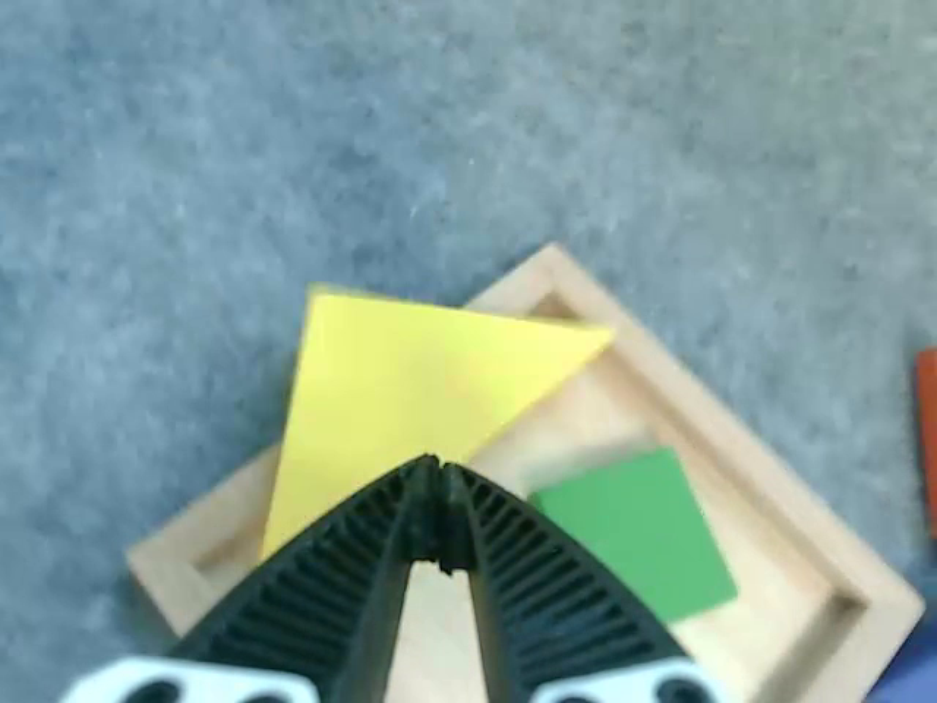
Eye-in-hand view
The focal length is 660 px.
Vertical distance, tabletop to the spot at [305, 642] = 6.0cm
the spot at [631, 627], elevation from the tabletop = 6.4cm
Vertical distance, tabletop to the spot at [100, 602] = 0.0cm
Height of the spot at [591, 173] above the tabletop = 0.0cm
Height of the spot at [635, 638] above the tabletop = 6.5cm
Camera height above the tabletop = 15.0cm
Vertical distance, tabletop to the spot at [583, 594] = 5.9cm
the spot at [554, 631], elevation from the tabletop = 6.2cm
